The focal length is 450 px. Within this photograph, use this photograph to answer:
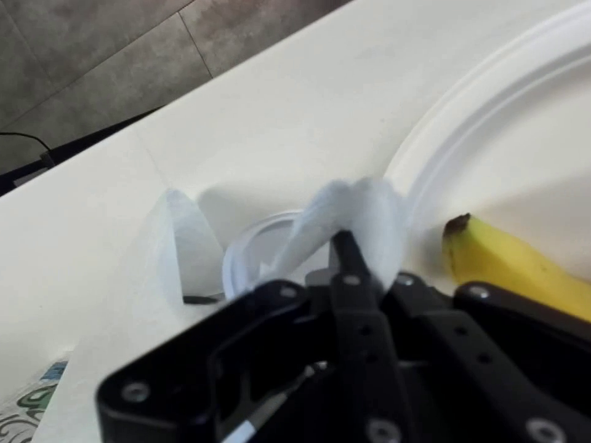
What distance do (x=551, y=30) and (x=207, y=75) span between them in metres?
1.112

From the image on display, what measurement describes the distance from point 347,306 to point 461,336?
0.026 metres

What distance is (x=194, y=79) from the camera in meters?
1.194

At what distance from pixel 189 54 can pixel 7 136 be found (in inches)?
29.47

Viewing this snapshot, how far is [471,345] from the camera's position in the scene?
9.4cm

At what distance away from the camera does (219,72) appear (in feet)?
3.837

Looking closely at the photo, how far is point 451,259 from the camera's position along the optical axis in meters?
0.200

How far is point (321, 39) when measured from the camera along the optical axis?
20.1cm

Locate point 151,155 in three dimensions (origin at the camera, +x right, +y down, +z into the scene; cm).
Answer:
(-8.2, -3.7, 25.1)

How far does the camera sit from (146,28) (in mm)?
1167

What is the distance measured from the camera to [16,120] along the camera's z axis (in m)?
1.408

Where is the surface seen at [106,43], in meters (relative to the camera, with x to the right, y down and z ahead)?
(-0.521, -0.489, 1.216)

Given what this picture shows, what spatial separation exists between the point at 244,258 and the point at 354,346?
164 mm

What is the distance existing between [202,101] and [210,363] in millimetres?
166

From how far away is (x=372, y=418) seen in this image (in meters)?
0.073

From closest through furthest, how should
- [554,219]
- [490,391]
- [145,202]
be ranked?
1. [490,391]
2. [554,219]
3. [145,202]

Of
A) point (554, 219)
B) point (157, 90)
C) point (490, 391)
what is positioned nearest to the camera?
point (490, 391)

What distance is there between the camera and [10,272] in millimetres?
326

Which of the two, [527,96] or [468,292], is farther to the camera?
[527,96]

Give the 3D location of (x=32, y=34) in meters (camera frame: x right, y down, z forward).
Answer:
(-0.757, -0.541, 1.261)

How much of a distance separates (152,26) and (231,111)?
1092 mm

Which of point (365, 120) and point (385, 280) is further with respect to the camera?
point (365, 120)
